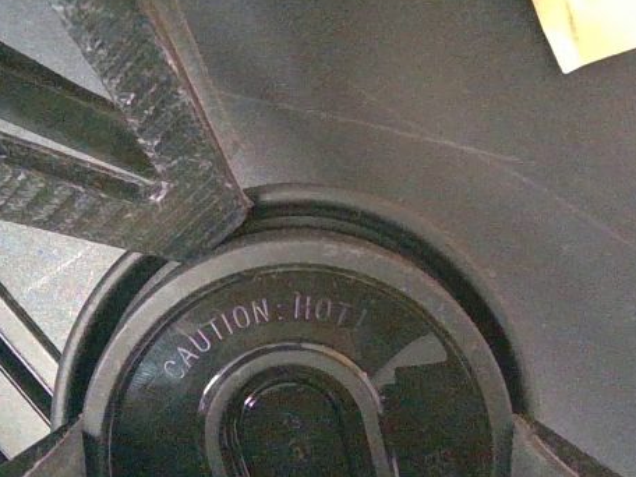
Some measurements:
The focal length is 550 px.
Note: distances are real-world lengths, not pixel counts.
Q: Now find how far pixel (272, 96) is from pixel (442, 80). Reply in plain English.
A: From pixel (442, 80) to pixel (272, 96) it is 0.065 m.
Q: Camera-to-pixel (442, 80) range? Reply in plain English.
A: The depth at pixel (442, 80) is 0.212 m.
Q: Estimate depth: pixel (272, 96). Reply in plain English.
A: The estimated depth of pixel (272, 96) from the camera is 0.208 m.
Q: whats closer to the camera pixel (384, 343) or pixel (629, 451)
Reply in plain English.
A: The nearer to the camera, of pixel (384, 343) and pixel (629, 451), is pixel (384, 343).
Q: What's the distance to pixel (321, 27) from the camera position? Reply in plain English.
A: From the lens, pixel (321, 27) is about 0.209 m away.
Q: Tell me the distance from the viewpoint to pixel (438, 195). Reply in plain English.
A: Measured from the camera, pixel (438, 195) is 0.211 m away.
